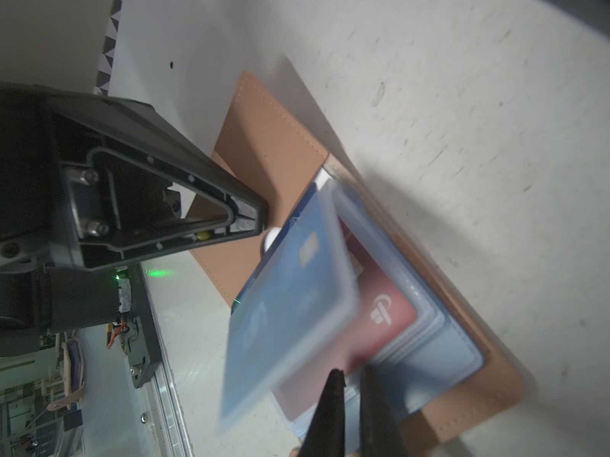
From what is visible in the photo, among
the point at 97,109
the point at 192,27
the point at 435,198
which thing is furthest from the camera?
the point at 192,27

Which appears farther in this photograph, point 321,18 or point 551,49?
point 321,18

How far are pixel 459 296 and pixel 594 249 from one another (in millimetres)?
33

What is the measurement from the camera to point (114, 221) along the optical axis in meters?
0.120

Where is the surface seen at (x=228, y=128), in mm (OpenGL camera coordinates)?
(-38, 48, -137)

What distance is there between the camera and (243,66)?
15.2 centimetres

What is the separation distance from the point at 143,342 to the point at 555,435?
0.312 meters

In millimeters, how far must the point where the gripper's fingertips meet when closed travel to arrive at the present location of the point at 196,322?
148

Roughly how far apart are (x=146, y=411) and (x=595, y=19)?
1.351ft

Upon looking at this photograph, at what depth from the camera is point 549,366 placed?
0.061 meters

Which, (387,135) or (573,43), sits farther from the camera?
(387,135)

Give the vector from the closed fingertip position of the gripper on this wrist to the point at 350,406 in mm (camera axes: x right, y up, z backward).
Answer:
(8, -10, -1)

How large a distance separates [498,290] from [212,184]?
112 millimetres

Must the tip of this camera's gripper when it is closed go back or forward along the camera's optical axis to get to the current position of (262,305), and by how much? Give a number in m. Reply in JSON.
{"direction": "forward", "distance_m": 0.032}

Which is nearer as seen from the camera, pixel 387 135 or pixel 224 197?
pixel 387 135

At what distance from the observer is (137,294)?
0.288m

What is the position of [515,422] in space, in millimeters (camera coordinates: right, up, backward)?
(61, -52, -67)

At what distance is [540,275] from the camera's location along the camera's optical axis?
62 mm

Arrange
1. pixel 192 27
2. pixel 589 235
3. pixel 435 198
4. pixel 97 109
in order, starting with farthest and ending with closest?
1. pixel 192 27
2. pixel 97 109
3. pixel 435 198
4. pixel 589 235

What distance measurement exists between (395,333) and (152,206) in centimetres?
12.2

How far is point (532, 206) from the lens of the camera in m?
0.063

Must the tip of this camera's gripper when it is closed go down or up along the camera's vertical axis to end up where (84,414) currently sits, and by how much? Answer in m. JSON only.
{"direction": "down", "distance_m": 0.283}

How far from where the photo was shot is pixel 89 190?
0.364ft

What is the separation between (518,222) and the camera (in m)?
0.065

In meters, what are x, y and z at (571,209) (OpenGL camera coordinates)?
(0.067, 0.004, -0.058)

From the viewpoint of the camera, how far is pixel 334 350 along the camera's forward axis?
0.322 feet

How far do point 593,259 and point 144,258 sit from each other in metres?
0.157
